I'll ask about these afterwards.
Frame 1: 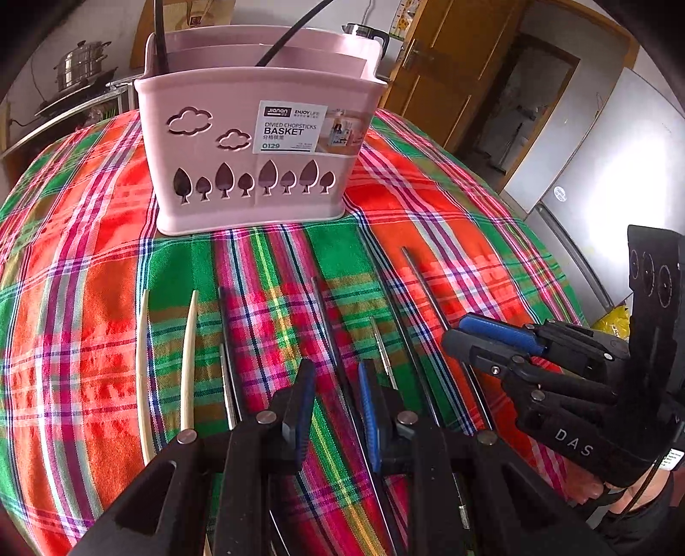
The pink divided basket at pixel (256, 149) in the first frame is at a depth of 13.0 cm.
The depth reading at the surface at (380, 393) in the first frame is 9.3 cm.
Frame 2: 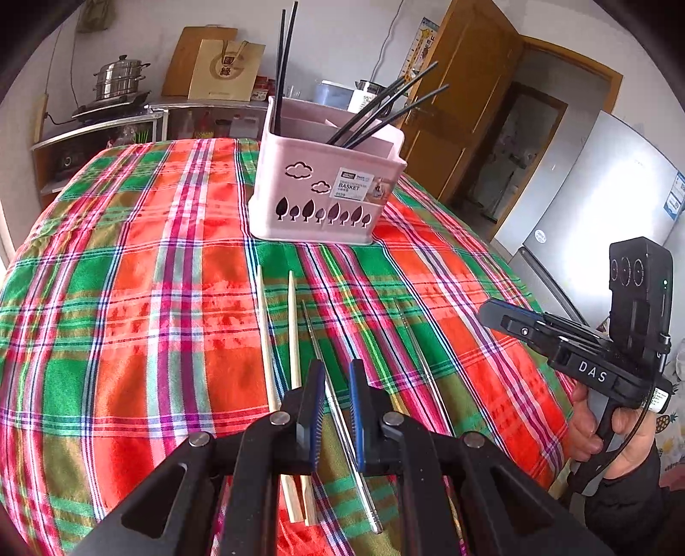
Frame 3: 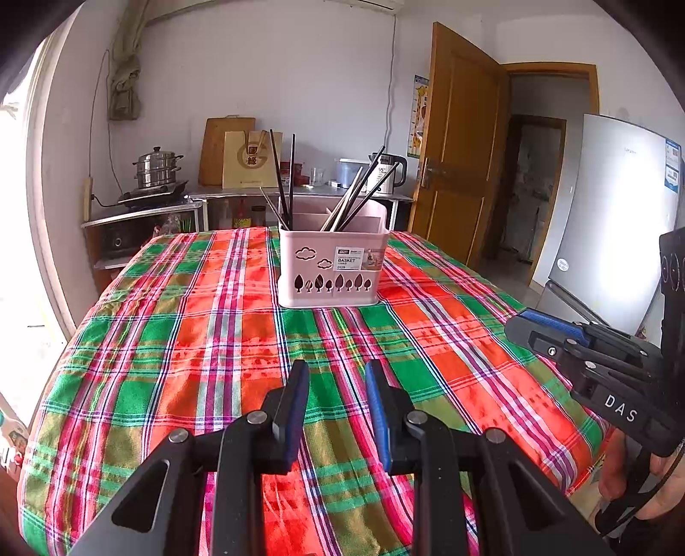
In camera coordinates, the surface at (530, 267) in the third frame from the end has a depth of 24.8 cm.
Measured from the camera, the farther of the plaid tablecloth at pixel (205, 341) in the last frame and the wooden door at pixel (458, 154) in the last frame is the wooden door.
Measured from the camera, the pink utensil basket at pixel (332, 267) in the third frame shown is 34.9 cm away.
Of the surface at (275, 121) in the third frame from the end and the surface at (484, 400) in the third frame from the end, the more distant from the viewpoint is the surface at (484, 400) in the third frame from the end.
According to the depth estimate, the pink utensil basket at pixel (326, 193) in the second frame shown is 24.8 cm from the camera.
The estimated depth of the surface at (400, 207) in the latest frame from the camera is 142.8 cm.
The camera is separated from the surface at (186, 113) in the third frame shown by 110.9 cm.
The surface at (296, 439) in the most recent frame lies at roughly 7.8 cm from the camera.
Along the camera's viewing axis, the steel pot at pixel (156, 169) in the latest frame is 99.3 cm out.
